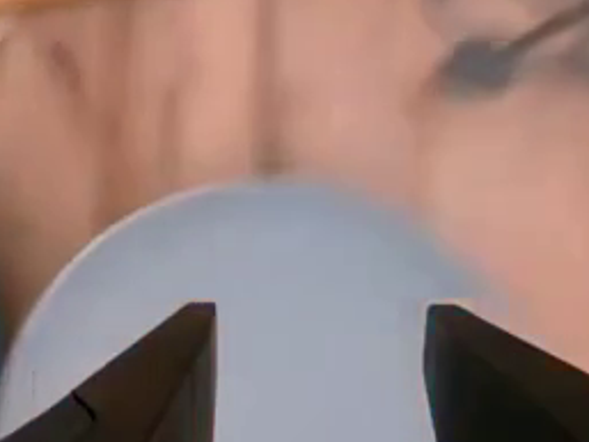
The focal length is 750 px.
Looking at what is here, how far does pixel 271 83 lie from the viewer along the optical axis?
294 millimetres

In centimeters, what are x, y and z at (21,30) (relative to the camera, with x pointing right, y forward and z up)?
(-10.9, 28.9, 7.6)

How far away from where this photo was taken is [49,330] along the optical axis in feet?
0.911

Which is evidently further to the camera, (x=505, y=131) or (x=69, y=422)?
(x=505, y=131)

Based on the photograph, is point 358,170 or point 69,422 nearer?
point 69,422

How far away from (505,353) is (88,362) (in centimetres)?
23.1

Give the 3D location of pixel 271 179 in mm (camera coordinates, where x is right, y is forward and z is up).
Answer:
(-10, 294, 17)

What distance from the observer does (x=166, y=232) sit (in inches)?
11.35

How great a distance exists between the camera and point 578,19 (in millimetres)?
297

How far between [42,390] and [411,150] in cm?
17.2

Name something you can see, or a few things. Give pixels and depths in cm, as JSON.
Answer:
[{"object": "pale plate", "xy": [253, 392], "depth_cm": 29.8}]

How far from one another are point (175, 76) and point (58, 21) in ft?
0.170

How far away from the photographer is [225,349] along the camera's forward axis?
0.297 meters

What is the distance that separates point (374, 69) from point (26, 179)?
0.146 m

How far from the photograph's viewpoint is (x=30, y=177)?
29.2 centimetres

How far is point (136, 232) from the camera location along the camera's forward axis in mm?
284

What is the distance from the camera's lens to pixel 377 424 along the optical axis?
30.0 centimetres
